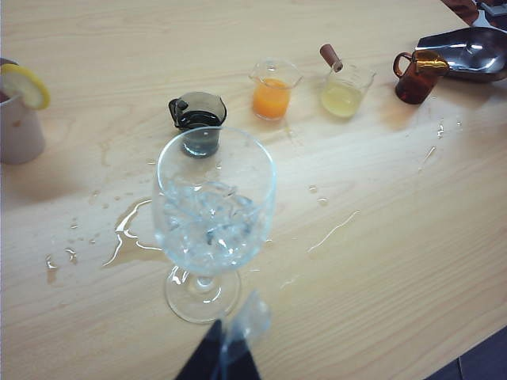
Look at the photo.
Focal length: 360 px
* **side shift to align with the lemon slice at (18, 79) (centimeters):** left: 21.1
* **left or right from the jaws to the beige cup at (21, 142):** left
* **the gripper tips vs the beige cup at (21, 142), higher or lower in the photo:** lower
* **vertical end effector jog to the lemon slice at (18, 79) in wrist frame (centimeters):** up: 1.0
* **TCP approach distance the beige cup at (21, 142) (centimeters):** 28.8
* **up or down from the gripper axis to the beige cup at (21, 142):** down
